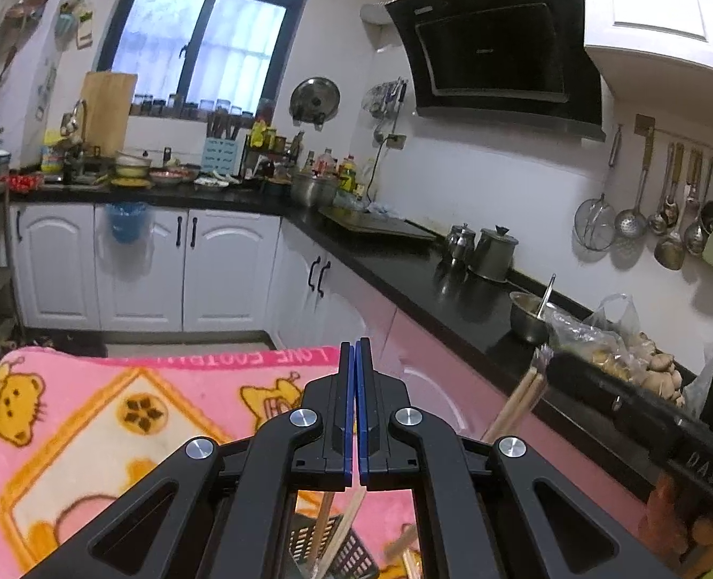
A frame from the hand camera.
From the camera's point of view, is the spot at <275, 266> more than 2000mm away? Nope
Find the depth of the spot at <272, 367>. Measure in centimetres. 64.0cm
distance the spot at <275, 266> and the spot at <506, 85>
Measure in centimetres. 121.5cm
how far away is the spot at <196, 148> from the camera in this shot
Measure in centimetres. 150.4cm
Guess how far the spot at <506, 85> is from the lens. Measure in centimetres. 90.0cm
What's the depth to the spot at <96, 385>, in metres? 0.421m
